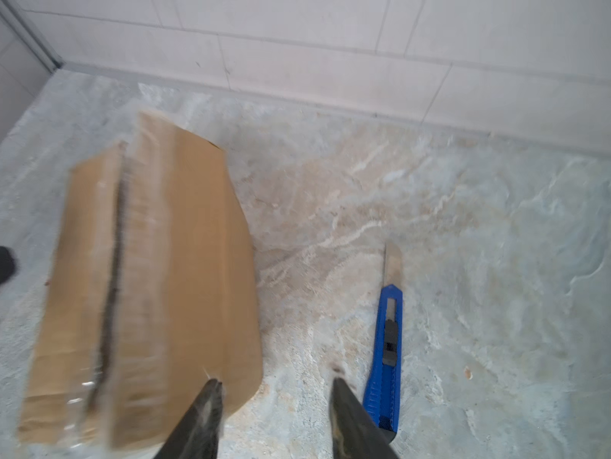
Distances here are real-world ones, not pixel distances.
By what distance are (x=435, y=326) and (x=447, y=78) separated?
0.306 metres

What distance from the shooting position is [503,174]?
0.396m

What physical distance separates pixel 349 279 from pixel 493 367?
168 mm

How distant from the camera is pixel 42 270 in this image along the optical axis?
31.0cm

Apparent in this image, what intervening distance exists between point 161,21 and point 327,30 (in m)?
0.262

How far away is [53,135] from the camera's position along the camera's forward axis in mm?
406

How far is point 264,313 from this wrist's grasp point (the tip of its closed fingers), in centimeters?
22.2

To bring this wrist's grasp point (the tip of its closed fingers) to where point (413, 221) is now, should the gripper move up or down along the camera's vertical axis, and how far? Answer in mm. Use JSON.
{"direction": "up", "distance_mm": 64}

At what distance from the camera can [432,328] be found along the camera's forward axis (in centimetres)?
30.9

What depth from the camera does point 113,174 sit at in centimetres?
16.2

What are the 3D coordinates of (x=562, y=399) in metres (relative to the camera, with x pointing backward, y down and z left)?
(-0.288, 0.160, -0.256)

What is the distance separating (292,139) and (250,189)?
4.05 inches

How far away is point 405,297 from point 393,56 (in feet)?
0.980

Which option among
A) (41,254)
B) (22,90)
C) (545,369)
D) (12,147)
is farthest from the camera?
(22,90)

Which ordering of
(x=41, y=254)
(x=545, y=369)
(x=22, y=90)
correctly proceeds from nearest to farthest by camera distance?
(x=545, y=369) < (x=41, y=254) < (x=22, y=90)

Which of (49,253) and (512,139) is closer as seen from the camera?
(49,253)

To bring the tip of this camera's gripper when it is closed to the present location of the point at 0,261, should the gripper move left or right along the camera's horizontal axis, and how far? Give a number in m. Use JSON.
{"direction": "left", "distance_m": 0.151}

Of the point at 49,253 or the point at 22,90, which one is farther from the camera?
the point at 22,90

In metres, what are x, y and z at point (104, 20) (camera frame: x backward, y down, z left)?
(-0.416, -0.329, 0.341)

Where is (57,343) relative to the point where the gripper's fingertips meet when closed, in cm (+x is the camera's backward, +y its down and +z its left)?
(-4.3, 0.7, 13.6)

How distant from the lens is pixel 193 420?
62mm

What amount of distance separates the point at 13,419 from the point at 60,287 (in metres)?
0.263

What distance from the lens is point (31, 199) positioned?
13.96 inches

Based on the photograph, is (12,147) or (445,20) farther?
(12,147)

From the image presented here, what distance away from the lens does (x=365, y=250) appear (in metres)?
0.343

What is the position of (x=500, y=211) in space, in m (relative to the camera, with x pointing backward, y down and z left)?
(-0.373, -0.019, -0.245)

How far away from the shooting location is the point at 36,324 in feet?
0.925
